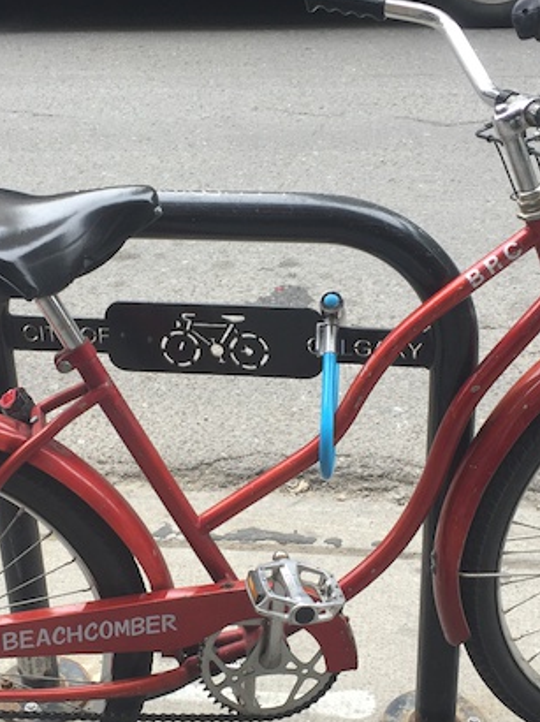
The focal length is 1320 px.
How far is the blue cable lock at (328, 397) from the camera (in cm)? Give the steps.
Endpoints: (331, 292), (322, 479)
Actual size ≈ 28.8 cm
Apparent size = sqrt((331 - 322)^2 + (479 - 292)^2) = 187 px
Distance = focal length * actual size / apparent size = 1320 * 28.8 / 187 = 203.3 cm
